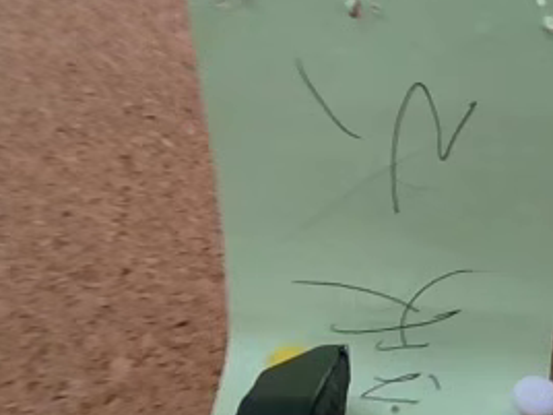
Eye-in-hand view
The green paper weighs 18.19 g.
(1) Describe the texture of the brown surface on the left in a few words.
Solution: Speckled and grainy, like cork
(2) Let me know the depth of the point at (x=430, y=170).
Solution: 11.5 cm
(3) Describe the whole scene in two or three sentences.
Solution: A pale green sheet of paper with dark handwritten strokes lies against a brown, cork-like surface. A dark gripper tip reaches in from the bottom edge, next to something yellow. A round white object is near the lower right corner, and a few small bits of white and red show along the top.
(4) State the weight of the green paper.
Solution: The green paper weighs 18.19 g.
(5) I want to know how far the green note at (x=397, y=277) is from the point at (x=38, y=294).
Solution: 6.1 cm
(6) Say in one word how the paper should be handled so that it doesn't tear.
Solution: Gently
